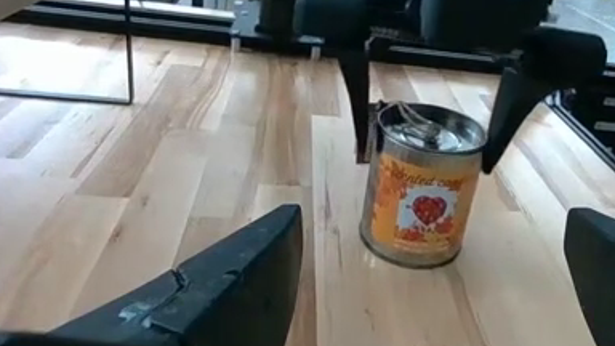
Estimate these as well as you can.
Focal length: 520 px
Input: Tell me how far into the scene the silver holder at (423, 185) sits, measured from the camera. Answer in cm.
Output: 32.6 cm.
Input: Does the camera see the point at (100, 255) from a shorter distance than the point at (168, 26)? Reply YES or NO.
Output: YES.
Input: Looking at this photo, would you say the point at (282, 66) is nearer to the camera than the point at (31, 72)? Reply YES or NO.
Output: NO.
